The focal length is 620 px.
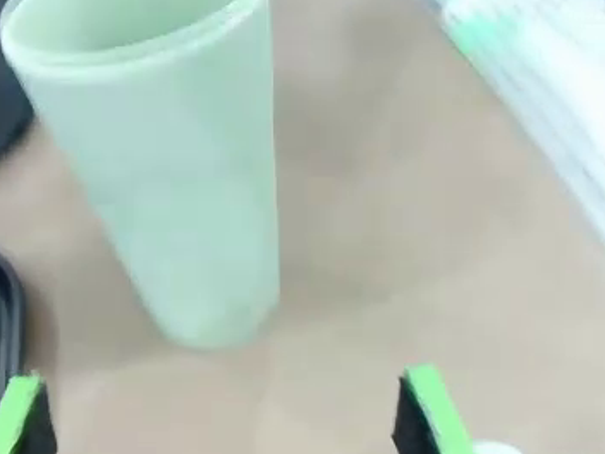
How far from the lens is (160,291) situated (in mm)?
250

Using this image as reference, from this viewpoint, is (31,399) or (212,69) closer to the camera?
(31,399)

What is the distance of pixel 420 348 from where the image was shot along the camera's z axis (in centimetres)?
27.8

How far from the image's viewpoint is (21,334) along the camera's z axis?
27.9 centimetres

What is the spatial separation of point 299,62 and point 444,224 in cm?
16.7

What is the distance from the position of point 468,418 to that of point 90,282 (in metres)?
0.200

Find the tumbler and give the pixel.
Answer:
(148, 136)

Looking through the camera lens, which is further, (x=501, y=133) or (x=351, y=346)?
(x=501, y=133)

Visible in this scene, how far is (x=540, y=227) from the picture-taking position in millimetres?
318

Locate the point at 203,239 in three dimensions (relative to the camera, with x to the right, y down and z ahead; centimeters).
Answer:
(-3.5, 0.5, 22.2)

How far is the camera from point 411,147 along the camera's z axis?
0.362 meters

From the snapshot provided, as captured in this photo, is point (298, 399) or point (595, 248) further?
point (595, 248)

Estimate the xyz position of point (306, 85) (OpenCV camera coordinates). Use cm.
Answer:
(0.4, -9.4, 40.4)

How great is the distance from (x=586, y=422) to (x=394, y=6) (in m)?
0.339

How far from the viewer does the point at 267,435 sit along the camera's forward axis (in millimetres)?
256

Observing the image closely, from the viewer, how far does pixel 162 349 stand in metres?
0.285

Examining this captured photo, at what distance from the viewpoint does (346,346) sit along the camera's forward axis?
282 millimetres

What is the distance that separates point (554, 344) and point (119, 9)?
23.9cm
